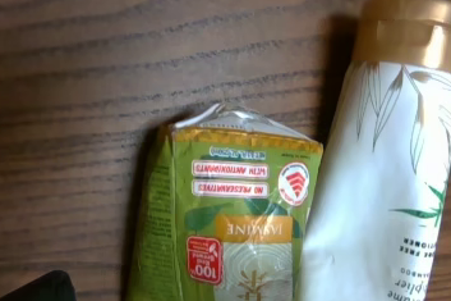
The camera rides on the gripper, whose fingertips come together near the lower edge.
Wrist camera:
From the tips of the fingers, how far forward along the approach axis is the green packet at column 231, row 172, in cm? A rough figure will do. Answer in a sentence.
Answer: The along-axis distance from the fingertips to the green packet at column 231, row 172 works out to 4 centimeters.
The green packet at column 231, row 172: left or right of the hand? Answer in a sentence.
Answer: For alignment with the green packet at column 231, row 172, the direction of travel is left.
